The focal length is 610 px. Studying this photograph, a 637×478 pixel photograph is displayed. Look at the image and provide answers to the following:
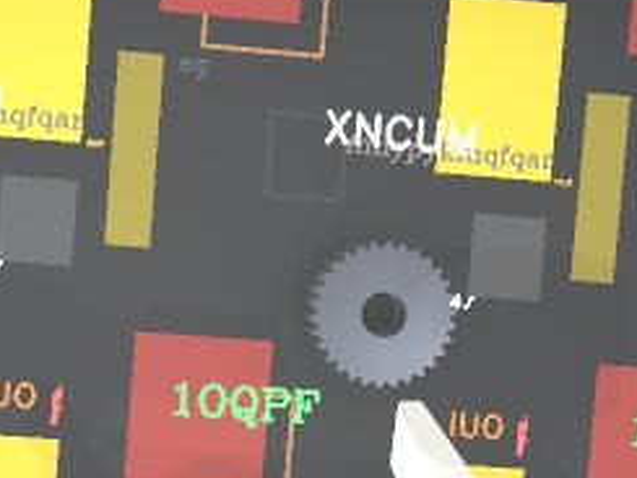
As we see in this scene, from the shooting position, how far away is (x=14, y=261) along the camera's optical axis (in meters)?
0.15

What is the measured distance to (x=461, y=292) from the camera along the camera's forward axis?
0.575 feet

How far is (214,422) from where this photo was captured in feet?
0.52

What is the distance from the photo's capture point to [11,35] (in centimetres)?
14.7

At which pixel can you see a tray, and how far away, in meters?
[165, 209], 0.157 meters

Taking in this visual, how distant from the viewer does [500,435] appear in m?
0.18

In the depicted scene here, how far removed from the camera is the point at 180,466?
15.8 cm

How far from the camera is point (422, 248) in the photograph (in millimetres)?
173

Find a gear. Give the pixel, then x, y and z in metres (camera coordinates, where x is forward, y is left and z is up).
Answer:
(406, 326), at (0.163, -0.022, -0.022)

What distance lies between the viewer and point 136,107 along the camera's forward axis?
0.507ft

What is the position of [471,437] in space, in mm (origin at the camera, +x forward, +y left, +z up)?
(176, -40, -54)
